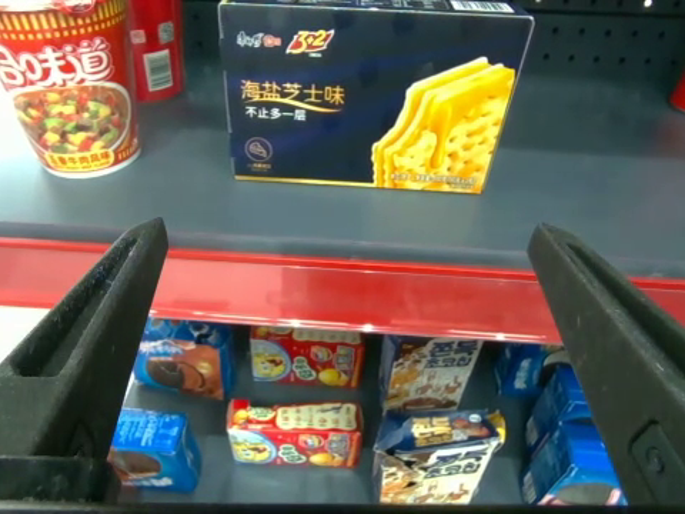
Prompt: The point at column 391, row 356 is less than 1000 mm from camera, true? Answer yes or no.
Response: yes

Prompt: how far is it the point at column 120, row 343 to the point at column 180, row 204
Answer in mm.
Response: Looks like 179 mm.

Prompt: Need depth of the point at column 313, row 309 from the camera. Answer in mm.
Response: Roughly 244 mm from the viewpoint.

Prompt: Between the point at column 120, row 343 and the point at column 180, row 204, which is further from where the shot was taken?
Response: Probably the point at column 180, row 204.

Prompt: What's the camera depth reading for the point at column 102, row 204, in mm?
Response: Approximately 258 mm.

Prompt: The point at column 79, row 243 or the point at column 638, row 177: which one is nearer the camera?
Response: I'd say the point at column 79, row 243.

